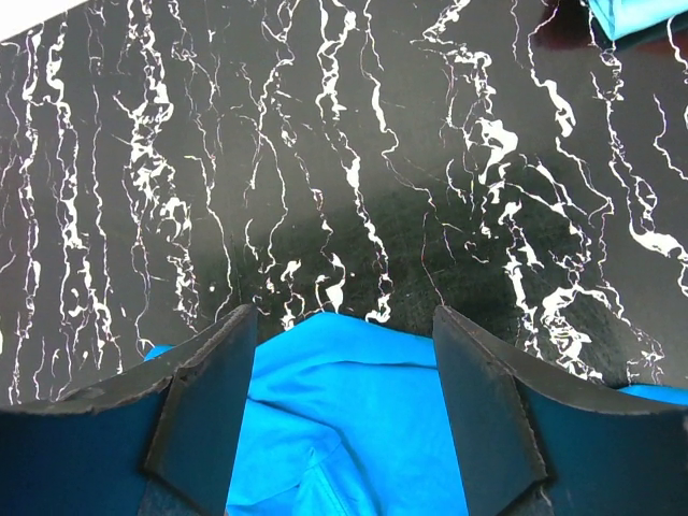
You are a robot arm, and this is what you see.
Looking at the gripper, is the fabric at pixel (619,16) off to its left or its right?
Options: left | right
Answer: right
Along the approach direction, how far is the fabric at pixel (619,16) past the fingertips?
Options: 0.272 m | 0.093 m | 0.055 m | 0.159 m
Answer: 0.272 m
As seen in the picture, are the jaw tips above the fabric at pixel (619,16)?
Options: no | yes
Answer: no
